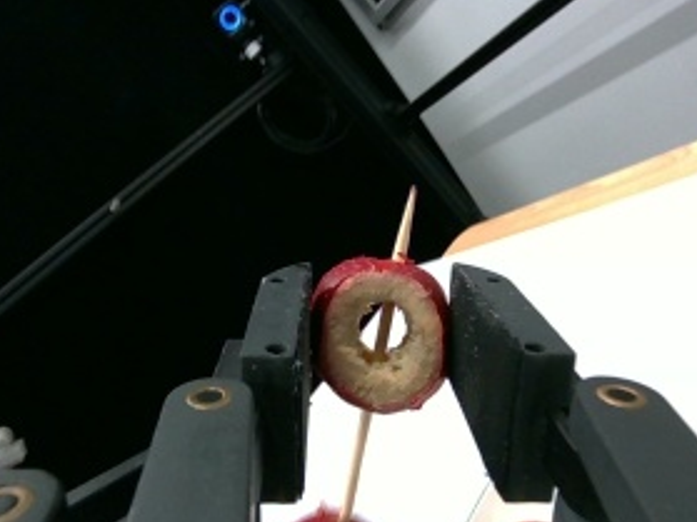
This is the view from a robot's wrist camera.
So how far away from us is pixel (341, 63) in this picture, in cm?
About 168.0 cm.
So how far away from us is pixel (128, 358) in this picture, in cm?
About 132.9 cm.
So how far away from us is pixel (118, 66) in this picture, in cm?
About 142.1 cm.
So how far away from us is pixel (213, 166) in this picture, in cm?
About 152.9 cm.
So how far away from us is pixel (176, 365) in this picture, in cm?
About 138.9 cm.
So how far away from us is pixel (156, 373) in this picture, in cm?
About 136.0 cm.
